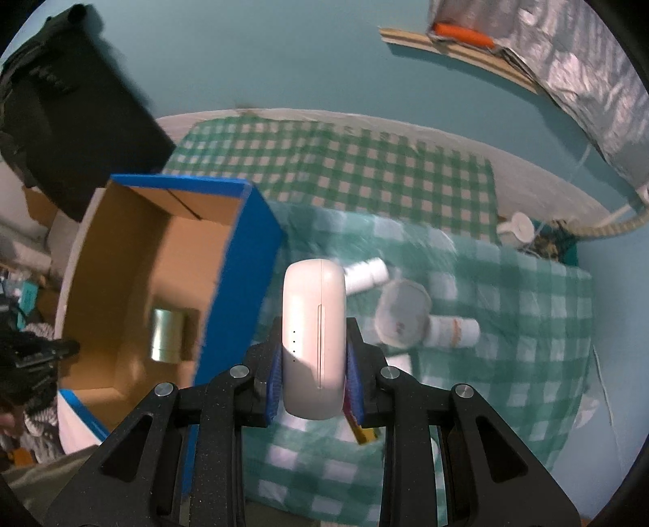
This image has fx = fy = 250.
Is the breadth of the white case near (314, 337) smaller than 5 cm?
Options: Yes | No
Yes
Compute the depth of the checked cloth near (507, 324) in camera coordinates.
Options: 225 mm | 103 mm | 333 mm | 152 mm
225 mm
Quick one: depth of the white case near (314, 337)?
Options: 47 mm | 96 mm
96 mm
